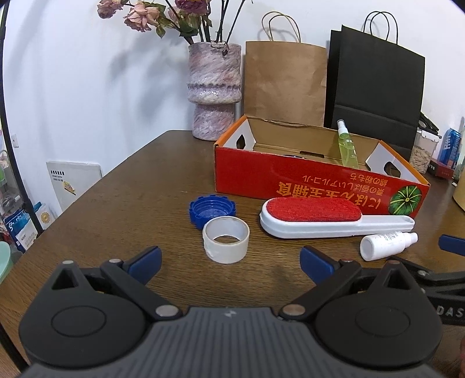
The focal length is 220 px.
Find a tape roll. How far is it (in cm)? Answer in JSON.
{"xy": [221, 226], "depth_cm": 22.9}
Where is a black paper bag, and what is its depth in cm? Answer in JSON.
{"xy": [375, 82], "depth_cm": 37.4}
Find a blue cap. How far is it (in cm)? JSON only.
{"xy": [212, 206], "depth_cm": 26.0}
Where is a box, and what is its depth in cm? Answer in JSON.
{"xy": [252, 164], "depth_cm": 27.6}
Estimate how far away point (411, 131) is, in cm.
39.6
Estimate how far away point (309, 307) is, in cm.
6.0
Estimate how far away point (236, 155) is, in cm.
27.4
